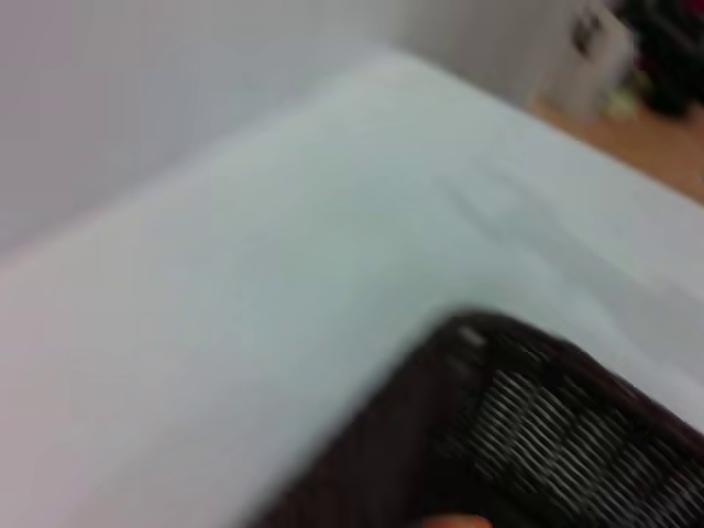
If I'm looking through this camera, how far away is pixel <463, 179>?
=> 72.4 cm
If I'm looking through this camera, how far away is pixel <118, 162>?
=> 61.9 cm
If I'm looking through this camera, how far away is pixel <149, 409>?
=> 49.4 cm
